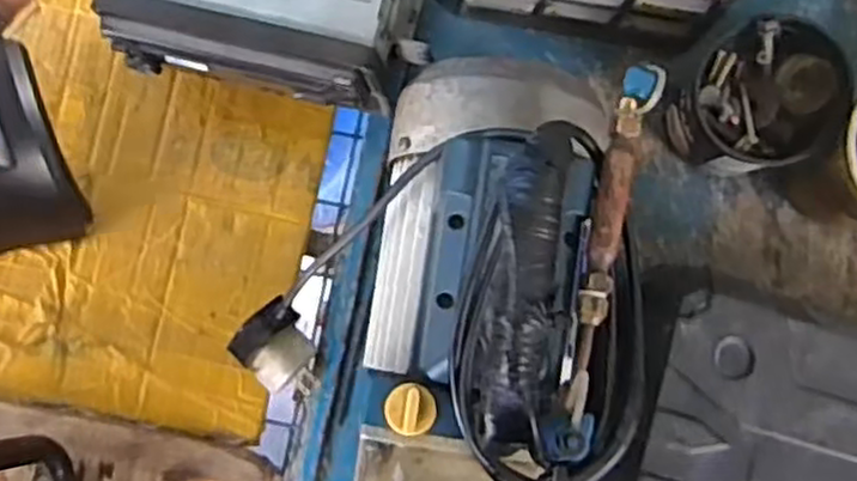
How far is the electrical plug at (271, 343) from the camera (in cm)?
58.6
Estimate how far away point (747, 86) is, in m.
0.558
